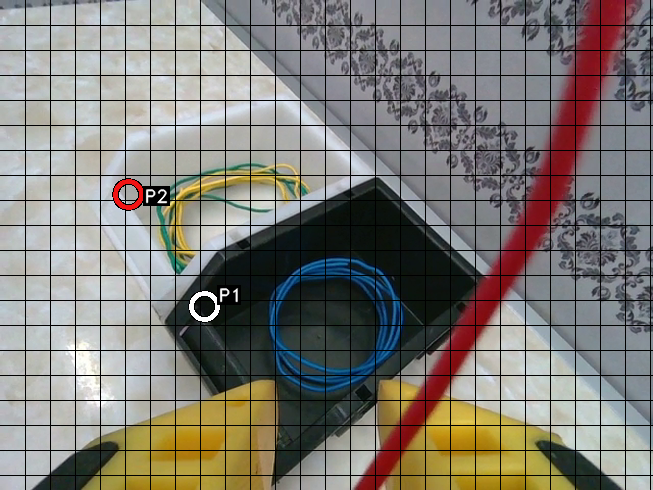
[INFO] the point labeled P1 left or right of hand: left
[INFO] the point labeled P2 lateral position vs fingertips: left by 152 millimeters
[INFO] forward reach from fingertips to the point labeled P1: 150 millimeters
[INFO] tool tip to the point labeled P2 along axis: 225 millimeters
